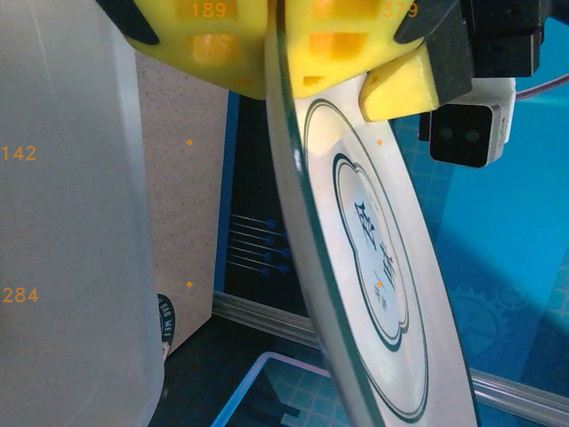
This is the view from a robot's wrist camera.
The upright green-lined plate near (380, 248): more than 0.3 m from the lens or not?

no

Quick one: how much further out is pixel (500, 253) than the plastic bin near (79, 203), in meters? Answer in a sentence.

The additional distance from the camera to pixel (500, 253), beyond the plastic bin near (79, 203), is 0.367 m.

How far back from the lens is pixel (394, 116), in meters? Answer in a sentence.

The camera sees pixel (394, 116) at a depth of 0.178 m.

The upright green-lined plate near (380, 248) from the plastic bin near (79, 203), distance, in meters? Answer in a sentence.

The segment joining the upright green-lined plate near (380, 248) and the plastic bin near (79, 203) has a length of 0.191 m.

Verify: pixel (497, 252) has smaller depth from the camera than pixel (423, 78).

no

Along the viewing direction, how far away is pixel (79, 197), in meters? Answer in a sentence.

Pixel (79, 197) has a depth from the camera of 0.221 m.

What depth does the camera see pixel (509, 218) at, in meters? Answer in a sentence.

The distance between the lens and pixel (509, 218) is 0.575 m.

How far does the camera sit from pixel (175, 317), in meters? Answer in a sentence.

Measured from the camera, pixel (175, 317) is 0.617 m away.

